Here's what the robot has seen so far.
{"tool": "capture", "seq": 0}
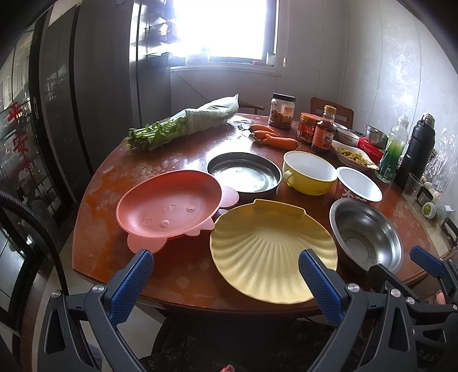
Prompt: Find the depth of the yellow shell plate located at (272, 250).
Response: The estimated depth of the yellow shell plate located at (272, 250) from the camera is 20.7 centimetres.

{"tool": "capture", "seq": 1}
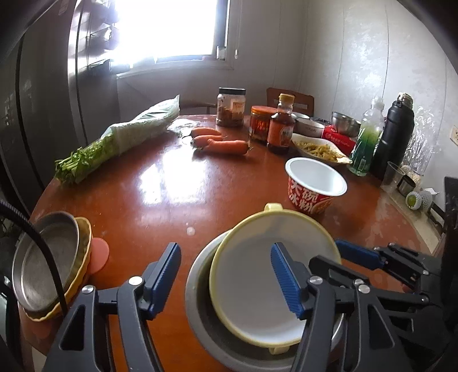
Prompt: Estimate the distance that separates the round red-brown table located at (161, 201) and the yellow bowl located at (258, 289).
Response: The round red-brown table located at (161, 201) and the yellow bowl located at (258, 289) are 19.6 centimetres apart.

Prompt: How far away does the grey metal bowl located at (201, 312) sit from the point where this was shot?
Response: Looking through the camera, the grey metal bowl located at (201, 312) is about 10.9 centimetres away.

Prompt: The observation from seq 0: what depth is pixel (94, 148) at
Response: The distance from the camera to pixel (94, 148) is 89.3 centimetres.

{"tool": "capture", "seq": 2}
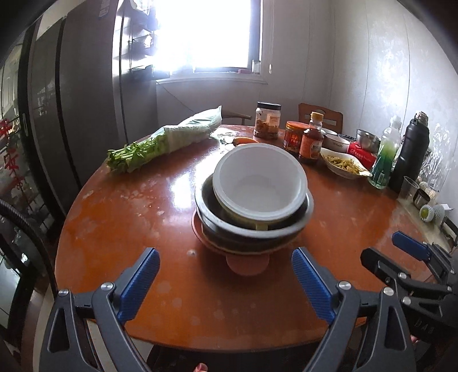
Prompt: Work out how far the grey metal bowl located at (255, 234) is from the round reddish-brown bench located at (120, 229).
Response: Measured in 3D, the distance from the grey metal bowl located at (255, 234) to the round reddish-brown bench located at (120, 229) is 21.1 centimetres.

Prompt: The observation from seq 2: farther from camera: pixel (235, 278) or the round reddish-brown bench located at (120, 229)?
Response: Of pixel (235, 278) and the round reddish-brown bench located at (120, 229), the one sitting further away is the round reddish-brown bench located at (120, 229).

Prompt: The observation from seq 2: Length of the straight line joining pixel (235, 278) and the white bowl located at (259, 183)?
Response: A string stretched from pixel (235, 278) to the white bowl located at (259, 183) would measure 11.9 centimetres.

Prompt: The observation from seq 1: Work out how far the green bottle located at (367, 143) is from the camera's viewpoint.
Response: Measured from the camera, the green bottle located at (367, 143) is 33.4 centimetres away.

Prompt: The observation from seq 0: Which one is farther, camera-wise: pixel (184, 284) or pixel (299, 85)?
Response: Between pixel (184, 284) and pixel (299, 85), the more distant from the lens is pixel (299, 85).

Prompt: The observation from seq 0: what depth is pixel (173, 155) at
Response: Looking through the camera, pixel (173, 155) is about 38.7 centimetres away.

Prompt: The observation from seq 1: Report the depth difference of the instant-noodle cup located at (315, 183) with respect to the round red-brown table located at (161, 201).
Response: The difference in camera distance, the instant-noodle cup located at (315, 183) minus the round red-brown table located at (161, 201), is 4.2 centimetres.

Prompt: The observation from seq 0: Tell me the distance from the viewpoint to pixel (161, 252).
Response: Seen from the camera, pixel (161, 252) lies at a depth of 19.8 centimetres.

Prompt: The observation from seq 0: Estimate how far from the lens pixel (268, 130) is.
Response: Pixel (268, 130) appears at a camera distance of 53.8 centimetres.

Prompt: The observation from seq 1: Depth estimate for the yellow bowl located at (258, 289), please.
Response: Measured from the camera, the yellow bowl located at (258, 289) is 13.5 centimetres away.

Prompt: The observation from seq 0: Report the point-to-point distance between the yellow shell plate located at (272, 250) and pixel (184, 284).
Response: The 3D distance between the yellow shell plate located at (272, 250) and pixel (184, 284) comes to 11.1 centimetres.

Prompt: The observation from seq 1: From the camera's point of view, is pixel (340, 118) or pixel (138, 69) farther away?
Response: Looking at pixel (138, 69) and pixel (340, 118), the one further back is pixel (138, 69).

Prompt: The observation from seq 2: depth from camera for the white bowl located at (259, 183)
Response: The picture puts the white bowl located at (259, 183) at a depth of 21.7 centimetres.

